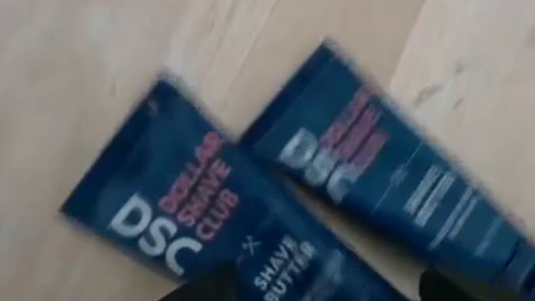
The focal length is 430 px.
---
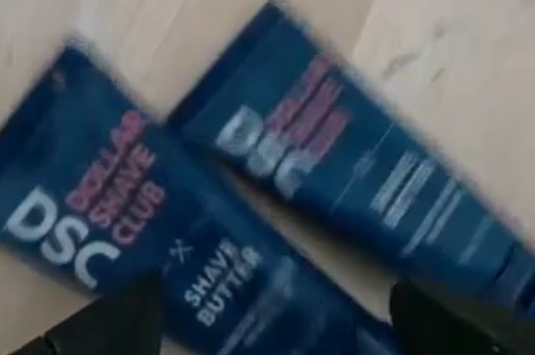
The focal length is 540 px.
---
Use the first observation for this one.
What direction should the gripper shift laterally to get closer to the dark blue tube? left
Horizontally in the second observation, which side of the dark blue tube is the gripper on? right
